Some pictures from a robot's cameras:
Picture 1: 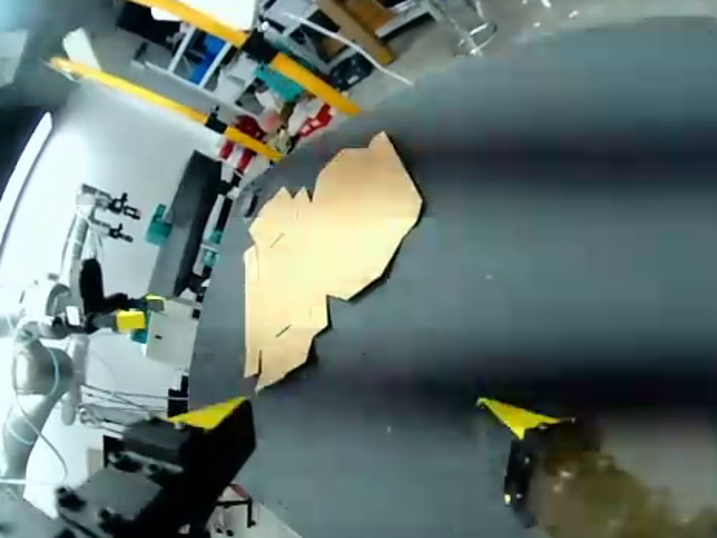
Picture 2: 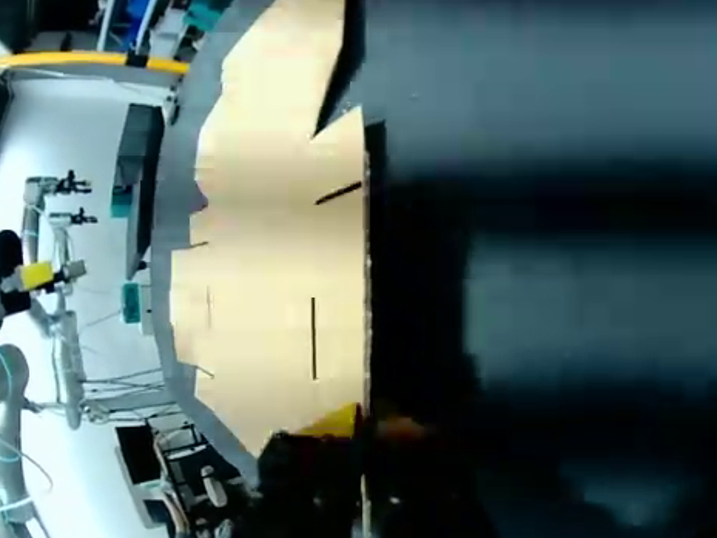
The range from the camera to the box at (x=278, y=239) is 195 mm.
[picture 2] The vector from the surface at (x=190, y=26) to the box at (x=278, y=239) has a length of 3457 mm.
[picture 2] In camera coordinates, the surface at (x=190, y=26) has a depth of 2166 mm.
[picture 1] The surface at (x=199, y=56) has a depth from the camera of 2699 mm.
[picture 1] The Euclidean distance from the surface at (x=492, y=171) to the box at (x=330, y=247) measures 249 mm.
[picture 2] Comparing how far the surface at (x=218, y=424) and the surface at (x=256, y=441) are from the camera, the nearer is the surface at (x=256, y=441).
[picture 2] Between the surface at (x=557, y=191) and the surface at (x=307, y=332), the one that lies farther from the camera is the surface at (x=307, y=332).
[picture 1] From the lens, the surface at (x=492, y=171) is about 312 mm away.
